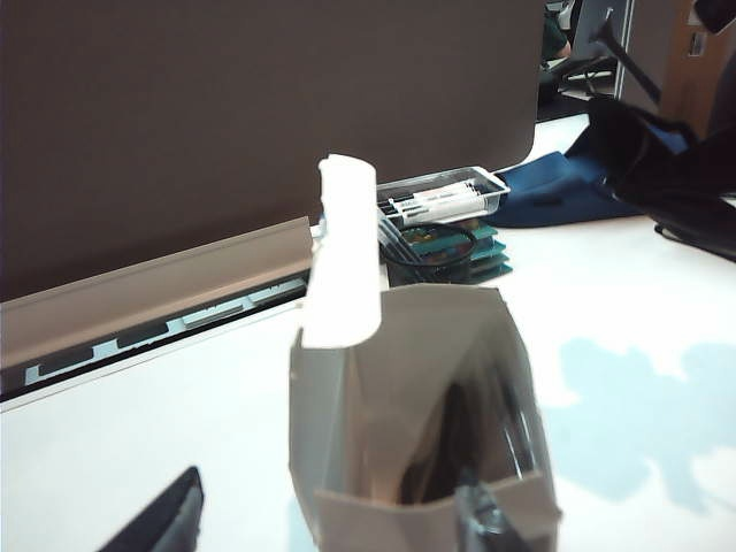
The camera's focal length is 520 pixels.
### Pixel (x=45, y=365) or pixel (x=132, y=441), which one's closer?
pixel (x=132, y=441)

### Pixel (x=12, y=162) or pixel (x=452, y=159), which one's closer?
pixel (x=12, y=162)

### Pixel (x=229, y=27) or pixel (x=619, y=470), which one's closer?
pixel (x=619, y=470)

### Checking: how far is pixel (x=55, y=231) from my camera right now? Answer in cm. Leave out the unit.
57.1

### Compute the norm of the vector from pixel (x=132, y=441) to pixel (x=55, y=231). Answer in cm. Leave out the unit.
27.2

